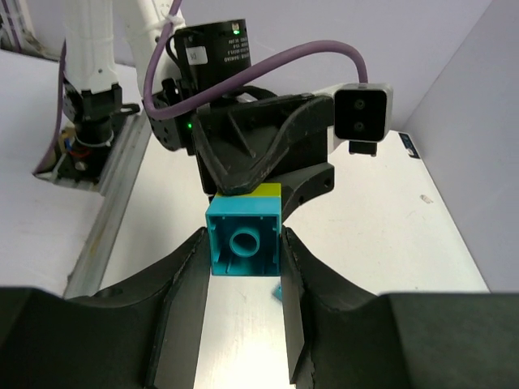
the cyan lego at (244, 223)_width: 31 millimeters.
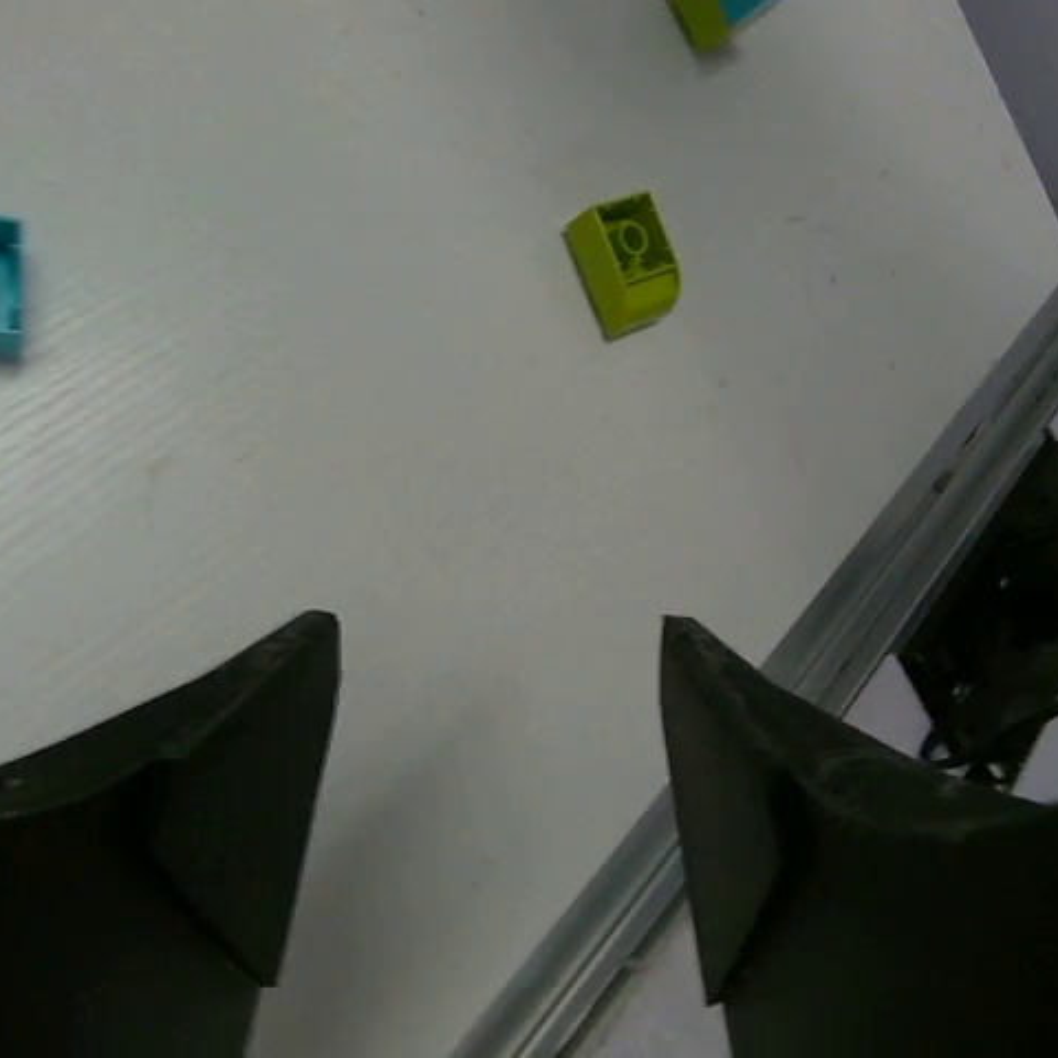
the yellow-green lego at (618, 241)_width: 39 millimeters.
